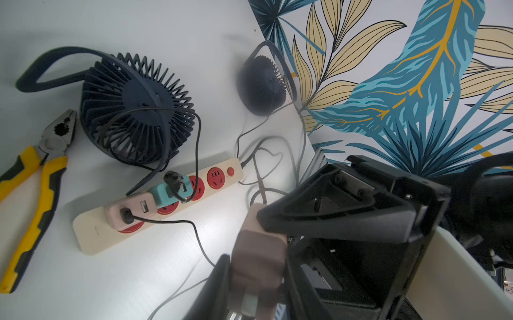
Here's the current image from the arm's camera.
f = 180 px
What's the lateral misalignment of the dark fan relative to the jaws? 14.8 cm left
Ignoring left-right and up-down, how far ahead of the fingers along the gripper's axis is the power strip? approx. 7.5 cm
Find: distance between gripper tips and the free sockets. approx. 23.6 cm
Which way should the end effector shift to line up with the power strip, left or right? left
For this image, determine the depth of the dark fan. approx. 21.6 cm
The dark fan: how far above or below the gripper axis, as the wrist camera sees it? 4.5 cm up
